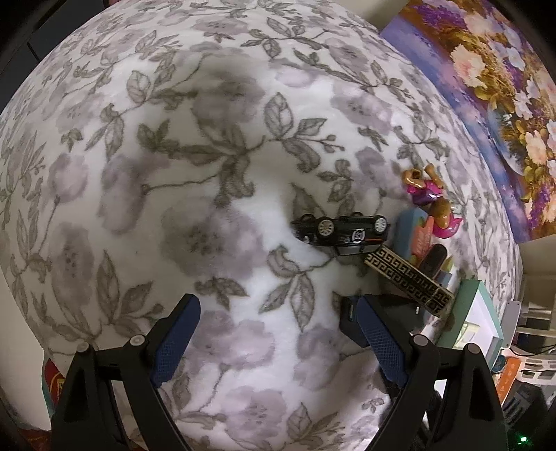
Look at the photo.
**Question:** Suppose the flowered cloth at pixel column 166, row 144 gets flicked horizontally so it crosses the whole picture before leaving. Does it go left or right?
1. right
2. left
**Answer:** 1

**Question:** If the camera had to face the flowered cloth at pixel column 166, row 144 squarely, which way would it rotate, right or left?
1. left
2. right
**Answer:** 1

